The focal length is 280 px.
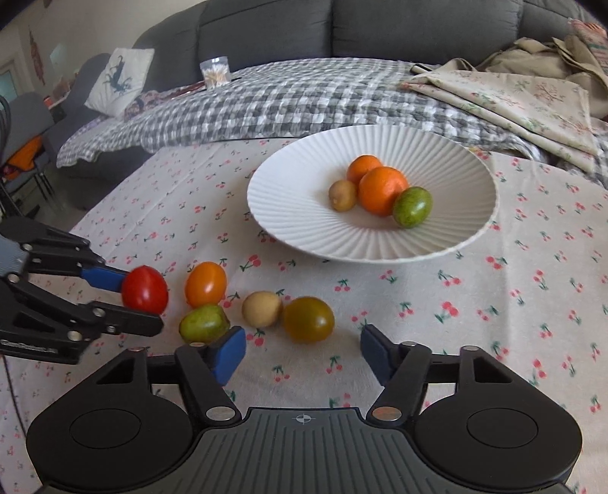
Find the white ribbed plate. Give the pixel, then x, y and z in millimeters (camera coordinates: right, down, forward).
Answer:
(296, 212), at (-7, -41, 230)

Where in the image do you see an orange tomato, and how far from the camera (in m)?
[206, 284], 0.193 m

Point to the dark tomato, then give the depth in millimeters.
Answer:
[307,320], 163 millimeters

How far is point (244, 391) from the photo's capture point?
156 millimetres

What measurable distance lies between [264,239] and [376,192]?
103mm

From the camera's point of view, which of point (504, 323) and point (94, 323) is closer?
point (94, 323)

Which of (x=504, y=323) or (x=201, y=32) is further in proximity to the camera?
(x=201, y=32)

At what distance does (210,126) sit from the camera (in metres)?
0.441

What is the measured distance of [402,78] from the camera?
1.339 feet

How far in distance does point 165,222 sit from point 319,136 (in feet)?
0.674

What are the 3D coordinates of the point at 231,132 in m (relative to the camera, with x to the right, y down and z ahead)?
(-0.122, -0.216, 0.423)

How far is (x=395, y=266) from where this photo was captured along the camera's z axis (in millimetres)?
203

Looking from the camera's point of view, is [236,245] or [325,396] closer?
[325,396]

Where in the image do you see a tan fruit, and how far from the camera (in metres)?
(262, 309), 0.176 metres

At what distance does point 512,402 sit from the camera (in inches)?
1.90

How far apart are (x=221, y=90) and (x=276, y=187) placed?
407 millimetres

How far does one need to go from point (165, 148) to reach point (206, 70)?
0.249 metres

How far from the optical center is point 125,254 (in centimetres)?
28.1

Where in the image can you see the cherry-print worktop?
(512,304)

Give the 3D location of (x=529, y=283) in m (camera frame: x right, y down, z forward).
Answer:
(0.170, 0.016, 0.165)

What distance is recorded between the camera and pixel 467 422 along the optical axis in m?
0.047

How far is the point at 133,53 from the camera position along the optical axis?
0.886m
